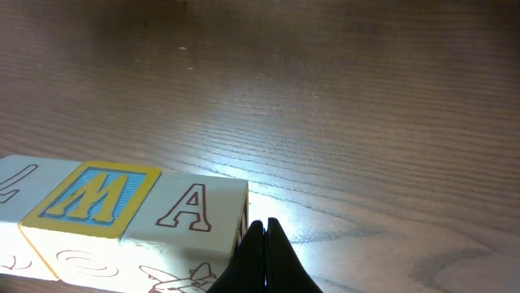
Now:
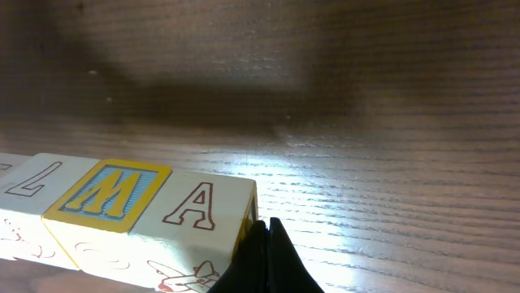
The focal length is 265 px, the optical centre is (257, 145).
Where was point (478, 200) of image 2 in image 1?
[417, 161]
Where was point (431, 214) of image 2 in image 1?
[391, 167]
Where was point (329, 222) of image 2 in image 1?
[329, 169]
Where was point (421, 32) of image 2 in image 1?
[398, 59]
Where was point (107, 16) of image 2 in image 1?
[201, 13]
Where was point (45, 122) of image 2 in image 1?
[129, 78]
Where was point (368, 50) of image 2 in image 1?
[368, 64]
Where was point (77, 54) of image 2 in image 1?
[170, 33]
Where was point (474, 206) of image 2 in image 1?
[414, 164]
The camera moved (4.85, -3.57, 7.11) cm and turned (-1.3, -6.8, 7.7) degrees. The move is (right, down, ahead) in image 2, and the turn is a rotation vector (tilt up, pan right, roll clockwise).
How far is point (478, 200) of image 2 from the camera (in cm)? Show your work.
Same point in image 1: (417, 161)
Lens distortion: small
Corrected for the turn = (417, 161) rotated by (1.3, 6.8, -7.7) degrees = (464, 130)
Disparity in y = 130 − 200 = -70 px
Pixels from centre = 130 − 145 = -15 px
Depth = (focal length × move down − pixels from centre × move ahead) ÷ disparity = (265 × (-3.57) − (-15) × 7.11) ÷ (-70) = (-946.05 − (-106.65)) ÷ (-70) = -839.4 ÷ (-70) = 12.0 cm
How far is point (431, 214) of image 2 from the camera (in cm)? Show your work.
Same point in image 1: (391, 167)
Lens distortion: small
Corrected for the turn = (391, 167) rotated by (1.3, 6.8, -7.7) degrees = (435, 141)
Disparity in y = 141 − 214 = -73 px
Pixels from centre = 141 − 145 = -4 px
Depth = (focal length × move down − pixels from centre × move ahead) ÷ disparity = (265 × (-3.57) − (-4) × 7.11) ÷ (-73) = (-946.05 − (-28.44)) ÷ (-73) = -917.61 ÷ (-73) = 12.6 cm
